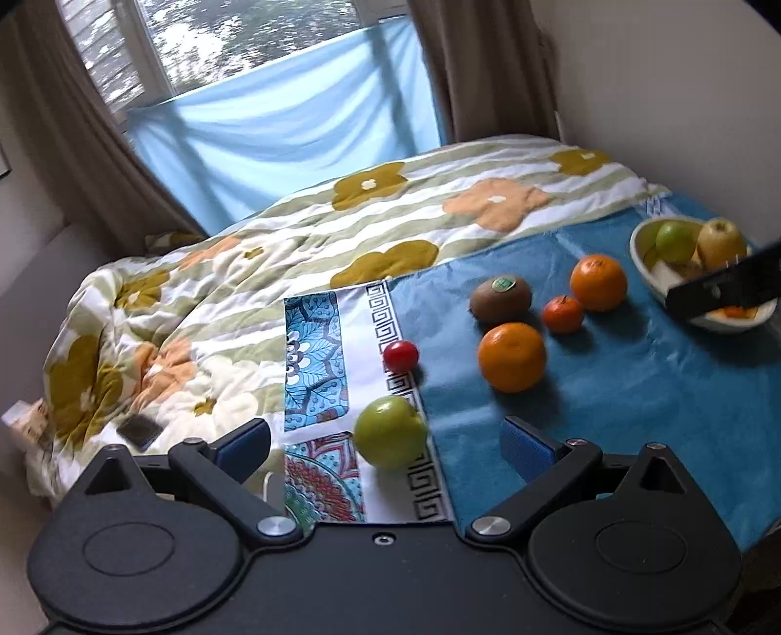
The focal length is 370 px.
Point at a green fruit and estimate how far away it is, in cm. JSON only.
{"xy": [676, 241], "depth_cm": 30.9}
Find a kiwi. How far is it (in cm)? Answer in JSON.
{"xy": [503, 298], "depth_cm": 33.9}
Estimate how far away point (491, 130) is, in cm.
137.1
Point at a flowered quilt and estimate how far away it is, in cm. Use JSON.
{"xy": [177, 338], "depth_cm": 88.9}
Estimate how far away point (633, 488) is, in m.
0.067
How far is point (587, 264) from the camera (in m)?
0.317
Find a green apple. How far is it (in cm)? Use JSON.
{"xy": [389, 435], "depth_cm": 25.5}
